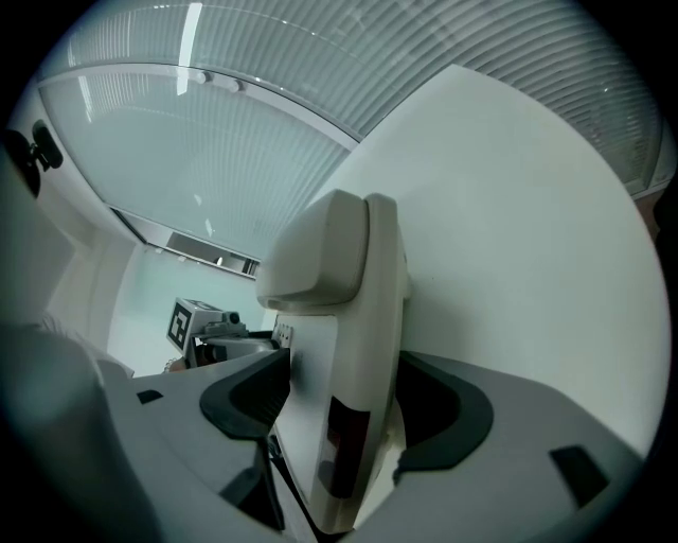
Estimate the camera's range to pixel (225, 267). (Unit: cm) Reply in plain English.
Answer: Pixel (225, 267) lies at roughly 176.3 centimeters from the camera.
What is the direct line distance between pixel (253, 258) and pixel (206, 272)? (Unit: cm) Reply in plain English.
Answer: The 3D distance between pixel (253, 258) and pixel (206, 272) comes to 111.9 centimeters.
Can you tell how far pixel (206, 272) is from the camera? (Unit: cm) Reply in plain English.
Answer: The scene depth at pixel (206, 272) is 162.2 centimeters.
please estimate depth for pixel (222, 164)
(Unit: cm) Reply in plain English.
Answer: The z-distance from the camera to pixel (222, 164) is 42.1 centimeters.
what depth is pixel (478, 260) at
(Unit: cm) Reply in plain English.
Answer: The distance between the camera and pixel (478, 260) comes out to 8.3 centimeters.
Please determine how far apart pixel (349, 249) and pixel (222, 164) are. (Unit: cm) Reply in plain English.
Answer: The distance from pixel (349, 249) to pixel (222, 164) is 65.1 centimeters.
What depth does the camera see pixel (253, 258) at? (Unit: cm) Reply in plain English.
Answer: Pixel (253, 258) lies at roughly 110.7 centimeters from the camera.
